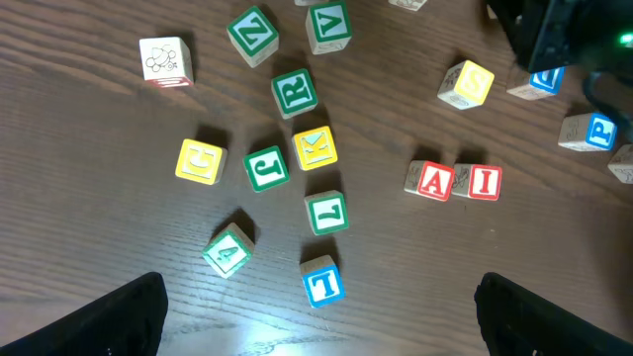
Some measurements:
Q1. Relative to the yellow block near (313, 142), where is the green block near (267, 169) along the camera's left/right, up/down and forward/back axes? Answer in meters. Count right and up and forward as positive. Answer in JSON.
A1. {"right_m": -0.036, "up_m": -0.021, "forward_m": -0.003}

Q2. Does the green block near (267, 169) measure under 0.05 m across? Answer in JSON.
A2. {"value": true}

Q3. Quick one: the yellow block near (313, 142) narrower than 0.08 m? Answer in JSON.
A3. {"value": true}

